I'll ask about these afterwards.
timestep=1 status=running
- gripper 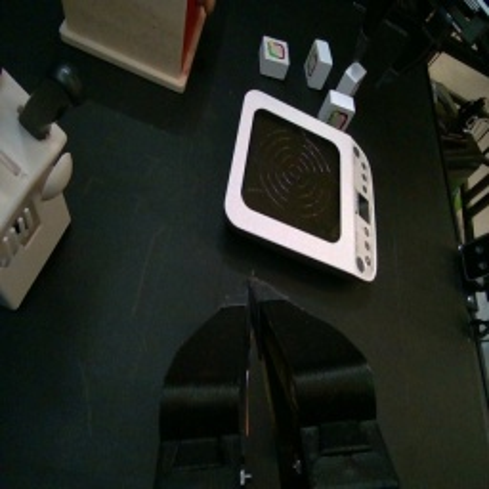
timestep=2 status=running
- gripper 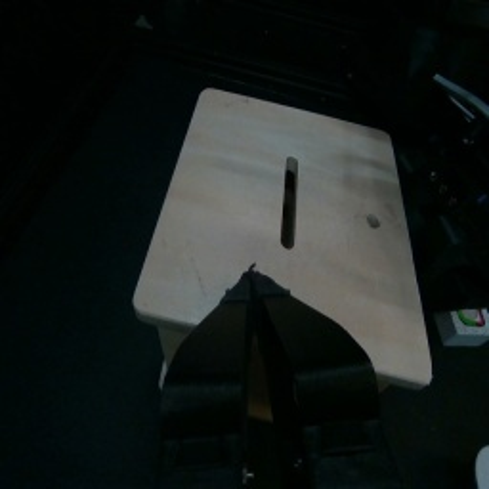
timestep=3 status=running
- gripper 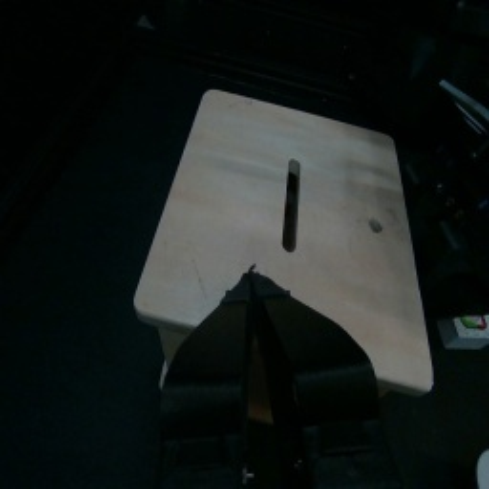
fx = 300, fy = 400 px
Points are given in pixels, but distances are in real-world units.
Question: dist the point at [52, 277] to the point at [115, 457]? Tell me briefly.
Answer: Estimated: 14.7 cm.

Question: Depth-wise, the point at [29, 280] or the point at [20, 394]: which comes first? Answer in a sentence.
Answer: The closer one is the point at [20, 394].

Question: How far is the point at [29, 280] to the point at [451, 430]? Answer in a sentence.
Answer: It comes to 41.3 cm.

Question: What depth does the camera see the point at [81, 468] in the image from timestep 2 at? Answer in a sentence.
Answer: It's roughly 22.4 cm from the lens.

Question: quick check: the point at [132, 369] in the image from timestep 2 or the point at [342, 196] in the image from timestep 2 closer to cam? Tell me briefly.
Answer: The point at [342, 196] in the image from timestep 2.

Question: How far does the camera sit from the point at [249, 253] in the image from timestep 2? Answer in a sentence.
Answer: The depth is 14.9 cm.

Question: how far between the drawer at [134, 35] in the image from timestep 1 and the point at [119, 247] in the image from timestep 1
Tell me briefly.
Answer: Approximately 20.3 cm.

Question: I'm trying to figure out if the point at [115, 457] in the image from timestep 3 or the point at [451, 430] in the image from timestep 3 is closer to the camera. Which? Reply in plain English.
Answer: The point at [115, 457] in the image from timestep 3, it seems.

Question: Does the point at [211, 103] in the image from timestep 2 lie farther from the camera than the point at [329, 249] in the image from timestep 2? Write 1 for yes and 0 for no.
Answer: 1

